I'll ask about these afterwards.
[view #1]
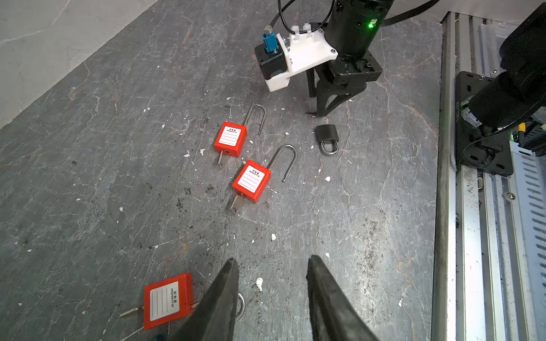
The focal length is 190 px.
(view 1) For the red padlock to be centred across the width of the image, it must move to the right.
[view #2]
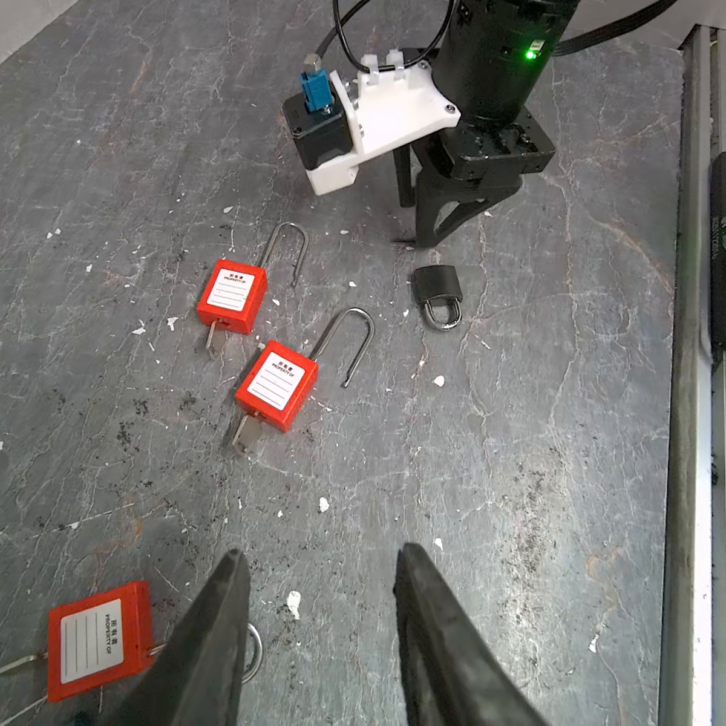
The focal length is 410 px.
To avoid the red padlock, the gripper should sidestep right.
